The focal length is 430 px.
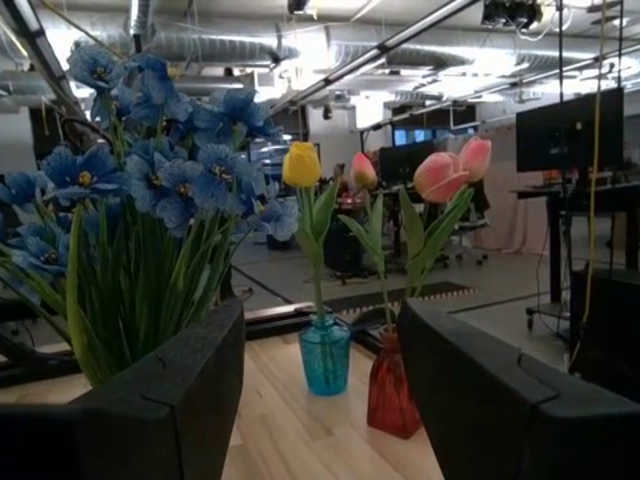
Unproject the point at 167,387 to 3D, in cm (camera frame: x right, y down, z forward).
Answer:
(-2.2, 2.1, 6.0)

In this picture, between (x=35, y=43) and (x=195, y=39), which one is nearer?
(x=35, y=43)

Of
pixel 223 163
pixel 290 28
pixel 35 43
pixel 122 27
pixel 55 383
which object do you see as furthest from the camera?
pixel 290 28

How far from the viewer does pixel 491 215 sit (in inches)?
212.95

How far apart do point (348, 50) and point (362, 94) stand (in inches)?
40.74

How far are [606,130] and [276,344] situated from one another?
2.36m

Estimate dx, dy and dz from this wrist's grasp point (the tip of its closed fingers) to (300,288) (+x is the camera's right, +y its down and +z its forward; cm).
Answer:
(-20.3, 46.9, 423.0)

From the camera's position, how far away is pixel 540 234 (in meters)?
5.08

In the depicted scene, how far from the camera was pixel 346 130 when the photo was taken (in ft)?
18.88

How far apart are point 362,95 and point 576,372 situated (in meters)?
4.36

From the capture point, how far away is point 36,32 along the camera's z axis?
2965 millimetres

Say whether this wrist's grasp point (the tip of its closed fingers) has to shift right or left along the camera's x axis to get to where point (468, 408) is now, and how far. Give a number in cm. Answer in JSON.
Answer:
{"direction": "right", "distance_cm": 2.4}

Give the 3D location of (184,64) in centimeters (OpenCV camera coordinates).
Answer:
(-145.9, -188.7, 453.9)

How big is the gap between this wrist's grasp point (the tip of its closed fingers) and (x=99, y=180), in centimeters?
13.6

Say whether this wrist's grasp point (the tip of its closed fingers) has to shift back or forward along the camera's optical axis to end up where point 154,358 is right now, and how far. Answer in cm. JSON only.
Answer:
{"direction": "back", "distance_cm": 4.2}

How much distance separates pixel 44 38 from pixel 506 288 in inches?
166.56

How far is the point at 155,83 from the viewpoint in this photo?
20.2 centimetres

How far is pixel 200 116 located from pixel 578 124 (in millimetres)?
2776

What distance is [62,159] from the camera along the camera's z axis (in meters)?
0.18

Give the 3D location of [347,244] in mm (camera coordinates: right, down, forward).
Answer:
(294, 52, 4878)

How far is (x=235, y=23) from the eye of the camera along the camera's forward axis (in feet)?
14.33

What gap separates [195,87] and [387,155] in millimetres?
2470

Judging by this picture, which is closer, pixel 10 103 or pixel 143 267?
pixel 143 267

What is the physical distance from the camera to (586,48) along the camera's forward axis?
524.1cm

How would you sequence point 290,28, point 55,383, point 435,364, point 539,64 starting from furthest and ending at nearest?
point 539,64
point 290,28
point 55,383
point 435,364

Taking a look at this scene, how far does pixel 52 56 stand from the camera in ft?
11.07

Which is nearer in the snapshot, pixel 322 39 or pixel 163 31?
pixel 163 31
